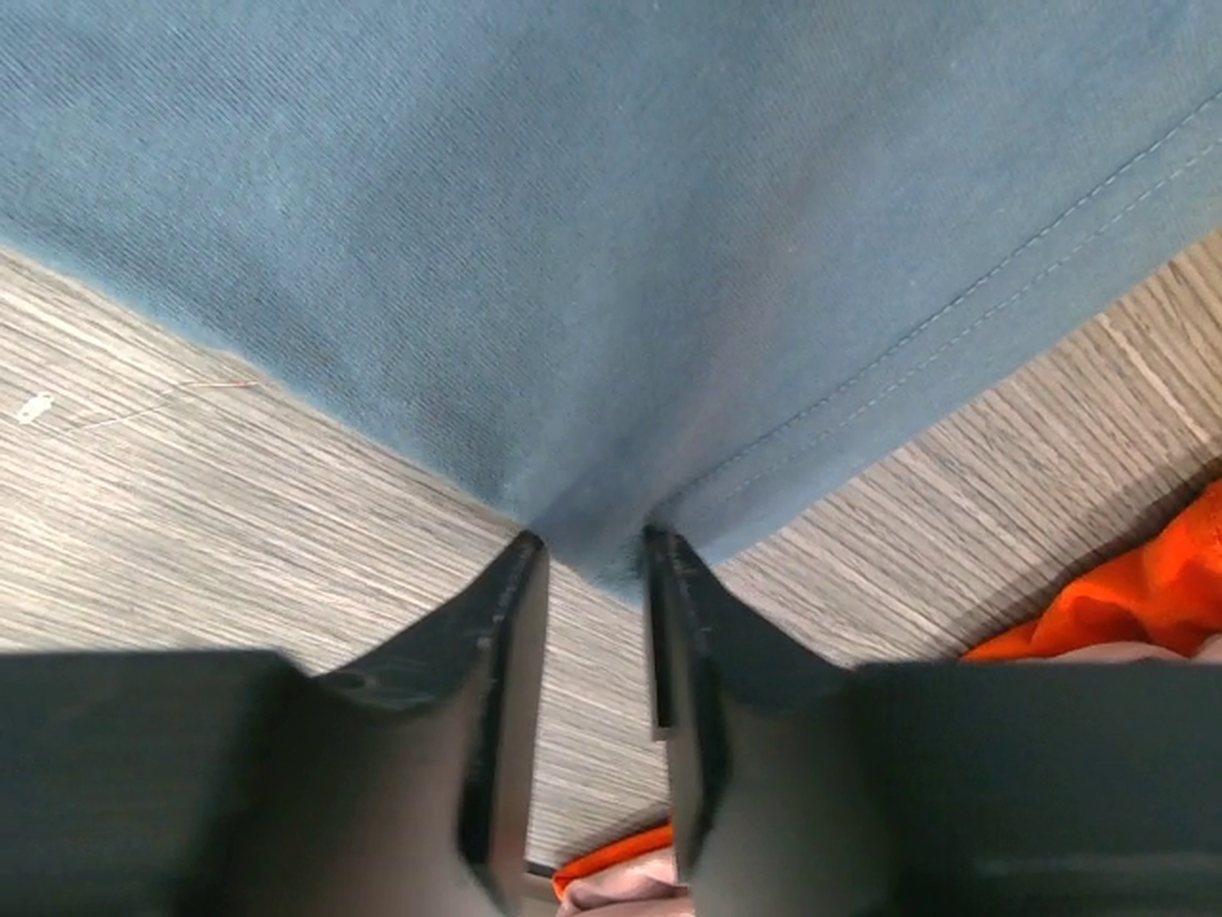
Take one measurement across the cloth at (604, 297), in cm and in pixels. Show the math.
Actual span ≈ 15.6 cm
Opposite edges: (117, 297), (1114, 297)
Span in pixels = 1114 − 117 = 997 px
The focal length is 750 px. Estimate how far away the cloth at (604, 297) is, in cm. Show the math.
Distance from the camera = focal length × actual span ÷ span in pixels = 750 × 15.6 ÷ 997 = 11.7 cm
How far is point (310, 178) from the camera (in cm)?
9.9
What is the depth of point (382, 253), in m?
0.107
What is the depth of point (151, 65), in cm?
8.8
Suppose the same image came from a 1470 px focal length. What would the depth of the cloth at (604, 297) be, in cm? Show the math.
Distance from the camera = focal length × actual span ÷ span in pixels = 1470 × 15.6 ÷ 997 = 23.0 cm
